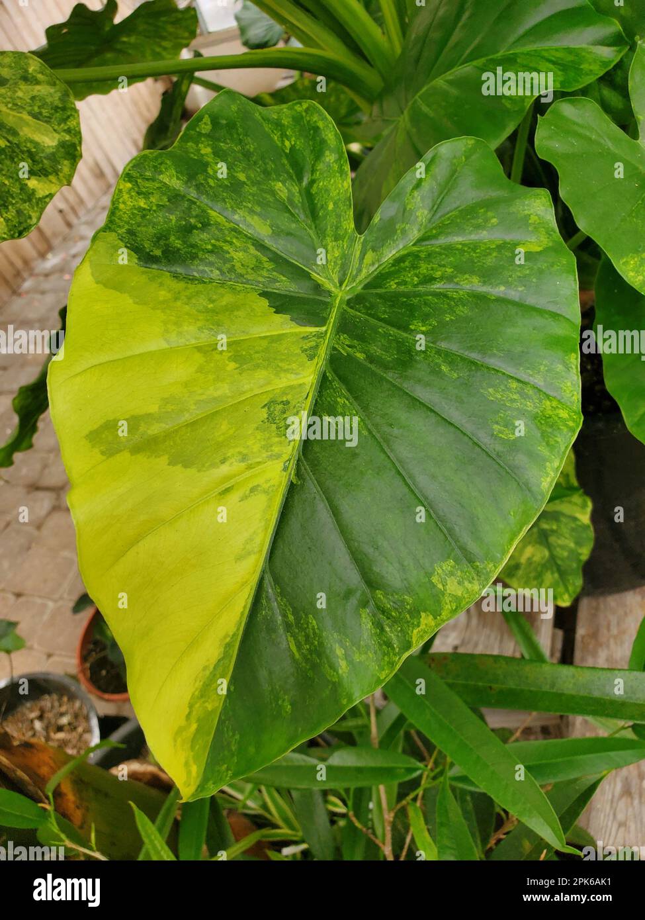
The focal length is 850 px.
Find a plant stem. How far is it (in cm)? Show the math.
Position in the image: (238, 61)
Opposite edges: (56, 70), (371, 67)
Apparent span = √((371 - 56)² + (70 - 67)²) = 315 px
True span ≈ 29.6 cm
Depth = focal length · true span / apparent span = 850 · 29.6 / 315 = 79.9 cm
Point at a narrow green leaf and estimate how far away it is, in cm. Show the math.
Position in the image: (470, 746)
Opposite edges: (398, 671), (562, 846)
Apparent span = √((562 - 398)² + (846 - 671)²) = 240 px
True span ≈ 17.8 cm
Depth = focal length · true span / apparent span = 850 · 17.8 / 240 = 63.0 cm
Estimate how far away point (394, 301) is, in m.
0.585
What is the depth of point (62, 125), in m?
0.657
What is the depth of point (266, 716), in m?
0.474
